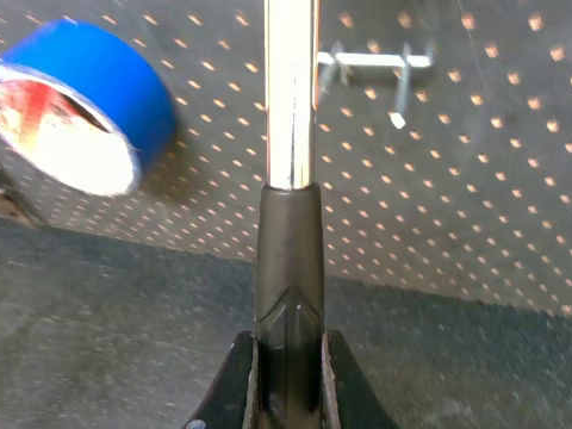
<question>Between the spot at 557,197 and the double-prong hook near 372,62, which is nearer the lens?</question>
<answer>The double-prong hook near 372,62.</answer>
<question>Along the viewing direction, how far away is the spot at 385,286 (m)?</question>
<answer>0.359 m.</answer>
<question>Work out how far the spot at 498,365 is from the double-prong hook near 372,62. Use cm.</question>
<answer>26.2 cm.</answer>
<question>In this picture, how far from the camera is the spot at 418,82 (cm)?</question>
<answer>19.2 cm.</answer>
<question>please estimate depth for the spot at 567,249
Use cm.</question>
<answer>26.0 cm.</answer>
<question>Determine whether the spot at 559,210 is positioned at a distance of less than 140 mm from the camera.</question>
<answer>Nope.</answer>
